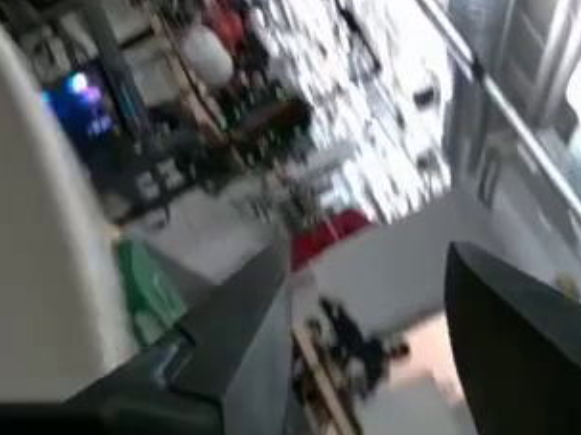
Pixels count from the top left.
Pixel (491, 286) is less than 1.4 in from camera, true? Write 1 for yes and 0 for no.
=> 0
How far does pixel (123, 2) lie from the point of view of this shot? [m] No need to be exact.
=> Approx. 3.39 m
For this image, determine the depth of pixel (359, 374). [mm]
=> Approx. 3187 mm
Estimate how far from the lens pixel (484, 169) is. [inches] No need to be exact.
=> Approx. 182 in
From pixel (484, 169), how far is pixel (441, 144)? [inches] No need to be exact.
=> Approx. 14 in
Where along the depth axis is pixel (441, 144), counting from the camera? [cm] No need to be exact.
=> Approx. 469 cm
